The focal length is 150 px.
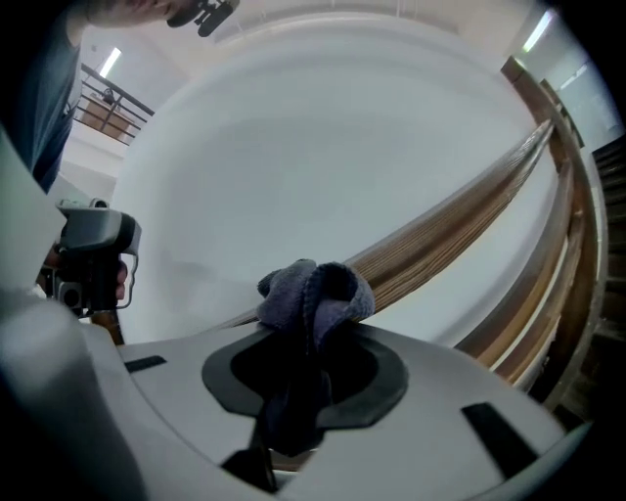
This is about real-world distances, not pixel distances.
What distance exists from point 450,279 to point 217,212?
440 millimetres

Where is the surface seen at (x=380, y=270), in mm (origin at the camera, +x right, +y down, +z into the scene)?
(62, 21, 128)

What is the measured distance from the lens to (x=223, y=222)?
0.854 ft

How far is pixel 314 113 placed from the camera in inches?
9.36

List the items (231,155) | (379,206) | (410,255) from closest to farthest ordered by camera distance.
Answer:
(410,255) < (379,206) < (231,155)

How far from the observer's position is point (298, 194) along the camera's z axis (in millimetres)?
239

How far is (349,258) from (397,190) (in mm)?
138

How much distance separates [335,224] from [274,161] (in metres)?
0.165

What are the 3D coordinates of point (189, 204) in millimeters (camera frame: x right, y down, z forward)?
(-292, -104, 280)

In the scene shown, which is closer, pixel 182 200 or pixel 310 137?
pixel 310 137

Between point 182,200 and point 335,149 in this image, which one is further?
point 182,200

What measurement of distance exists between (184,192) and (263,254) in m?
0.283

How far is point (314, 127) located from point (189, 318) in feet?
1.655

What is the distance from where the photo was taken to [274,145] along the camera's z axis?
24.8 centimetres

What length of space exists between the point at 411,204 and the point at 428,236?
0.119 metres

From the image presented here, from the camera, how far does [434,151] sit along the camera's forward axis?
0.201 meters

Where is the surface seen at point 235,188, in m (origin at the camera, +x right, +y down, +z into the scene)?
(-0.153, -0.117, 0.258)

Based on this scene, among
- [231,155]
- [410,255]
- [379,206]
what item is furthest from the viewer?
[231,155]

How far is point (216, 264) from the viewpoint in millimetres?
261

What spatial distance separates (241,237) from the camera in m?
0.253

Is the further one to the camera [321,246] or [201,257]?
[201,257]

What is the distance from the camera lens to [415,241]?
0.122 meters

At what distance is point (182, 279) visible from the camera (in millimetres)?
280
